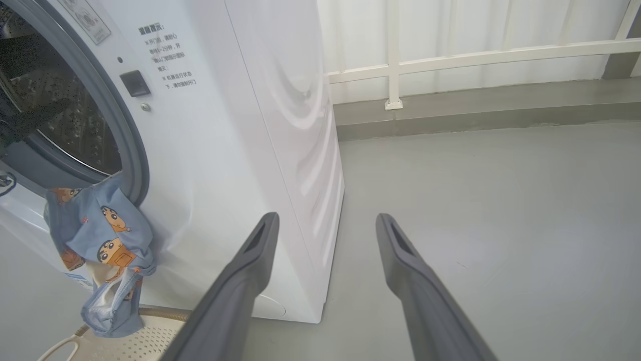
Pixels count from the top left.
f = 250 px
Query: Tell me if the grey gasket seen at (127, 150) is farther away than the point at (466, 281).
Result: no
Query: Tell me if the point at (166, 288) is farther away than the point at (358, 109).
Result: no
Query: Tell me if the point at (187, 76) is farther away than the point at (524, 19).
Result: no
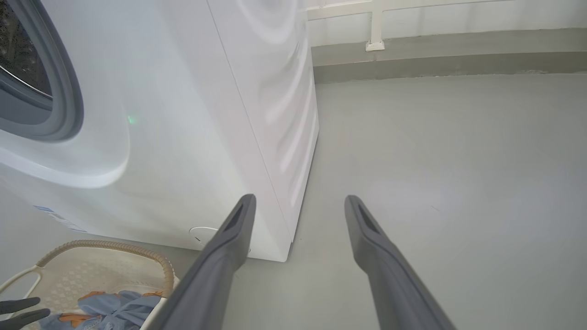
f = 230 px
Query: Tell me if the grey gasket seen at (55, 92) is farther away than the point at (282, 303).
Result: no
Query: Tell me if the point at (402, 61) is farther away than the point at (66, 195).
Result: yes
Query: Tell me if the point at (527, 21) is farther away than the point at (462, 133).
Result: yes
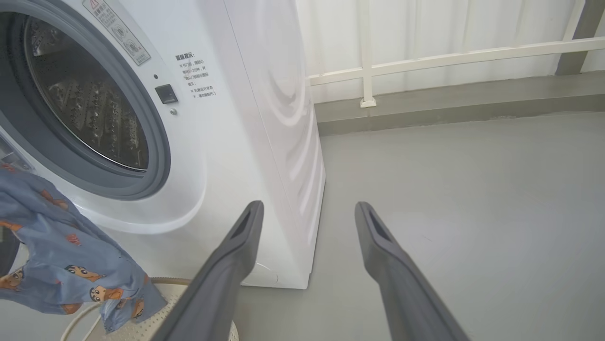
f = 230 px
Query: Tell me if the white railing seen at (425, 57) is farther away than the point at (142, 110).
Result: yes
Query: Tell me if the point at (243, 240) is farther away than the point at (323, 256).
Result: no
Query: Tell me if the point at (110, 172) is farther away than the point at (531, 203).
Result: no
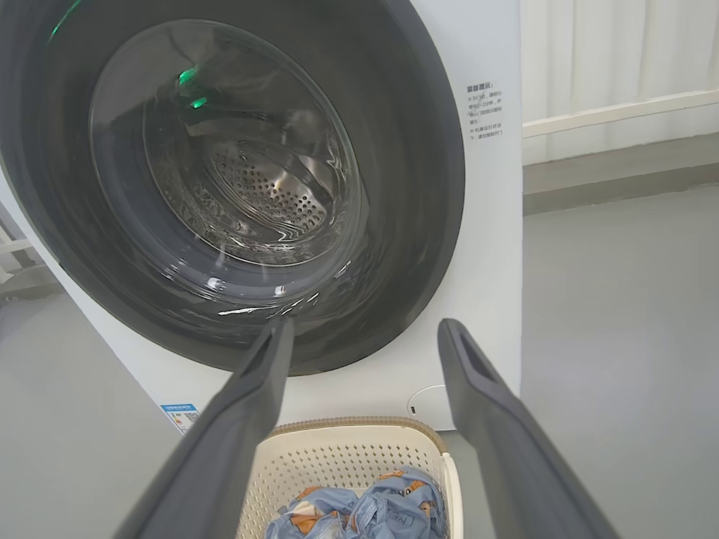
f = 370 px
Query: Tell me if the point at (535, 451) is farther away than the point at (686, 90).
Result: no
Query: Tell me if the cream basket seen at (339, 457) is farther away than the white washing machine seen at (490, 247).
Result: yes
Query: Tell me if the point at (389, 46) is farther away than the point at (168, 337).
Result: no
